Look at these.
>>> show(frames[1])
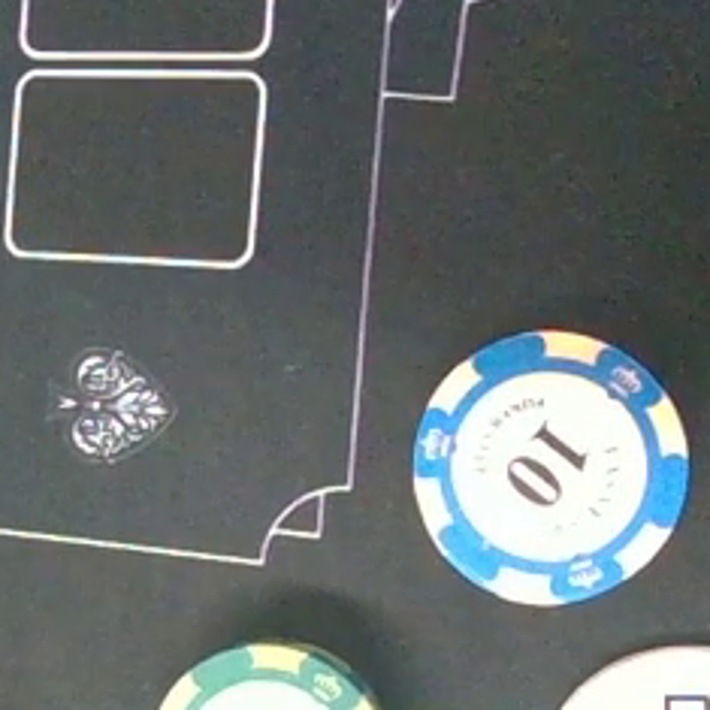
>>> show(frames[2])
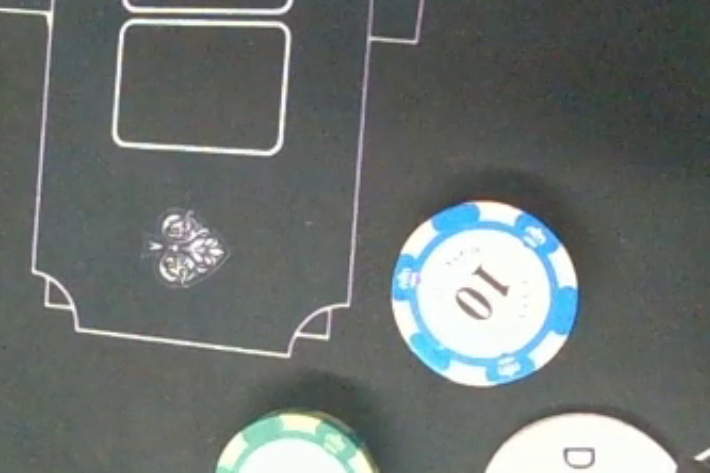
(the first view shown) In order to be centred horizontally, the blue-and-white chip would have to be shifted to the left.
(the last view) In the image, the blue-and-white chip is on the right.
